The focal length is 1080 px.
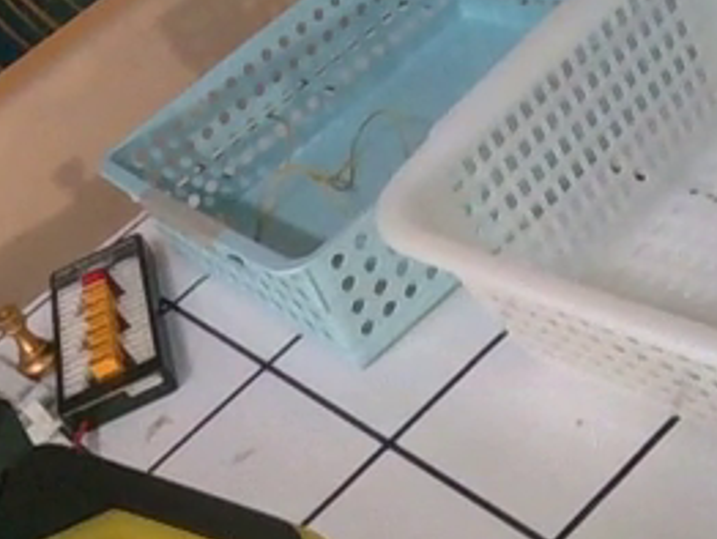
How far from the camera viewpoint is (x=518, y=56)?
1.684 ft

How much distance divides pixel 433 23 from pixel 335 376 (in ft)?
1.001

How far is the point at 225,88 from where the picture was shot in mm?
674

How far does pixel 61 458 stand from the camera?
13.5 cm

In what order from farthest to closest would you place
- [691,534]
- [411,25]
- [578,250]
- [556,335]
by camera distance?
[411,25] > [578,250] > [556,335] > [691,534]

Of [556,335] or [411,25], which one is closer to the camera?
[556,335]

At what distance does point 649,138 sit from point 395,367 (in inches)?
6.61

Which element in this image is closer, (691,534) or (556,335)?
(691,534)

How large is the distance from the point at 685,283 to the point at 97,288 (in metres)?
0.334

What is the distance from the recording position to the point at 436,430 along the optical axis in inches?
19.88

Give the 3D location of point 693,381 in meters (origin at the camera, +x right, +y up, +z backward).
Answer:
(0.121, -0.042, -0.408)

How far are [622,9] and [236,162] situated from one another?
0.846 ft

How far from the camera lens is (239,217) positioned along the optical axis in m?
0.683

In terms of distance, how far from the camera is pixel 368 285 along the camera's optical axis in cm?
52.7

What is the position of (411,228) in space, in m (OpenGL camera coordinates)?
(0.021, 0.016, -0.448)

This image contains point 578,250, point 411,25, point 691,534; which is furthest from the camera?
point 411,25

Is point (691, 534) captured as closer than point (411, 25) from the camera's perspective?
Yes

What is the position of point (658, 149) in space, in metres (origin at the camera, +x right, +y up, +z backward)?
(0.146, 0.058, -0.563)

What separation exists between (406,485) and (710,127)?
0.810ft

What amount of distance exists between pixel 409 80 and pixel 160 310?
0.761ft

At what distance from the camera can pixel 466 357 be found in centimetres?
53.3

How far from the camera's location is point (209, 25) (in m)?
0.823

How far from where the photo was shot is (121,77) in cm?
78.8
